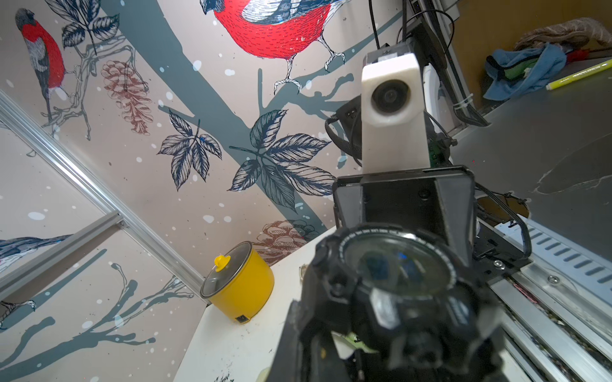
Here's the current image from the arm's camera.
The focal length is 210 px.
How far is the surface at (265, 246) from where the picture was taken? [centimetres] Round it.

76 cm

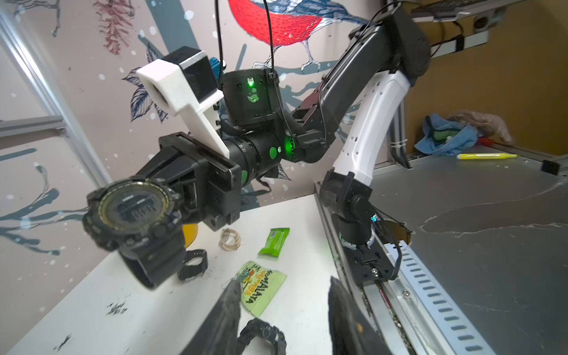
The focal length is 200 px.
How far is the surface at (326, 239) from where the picture was taken? [centimetres] Round it.

47 cm

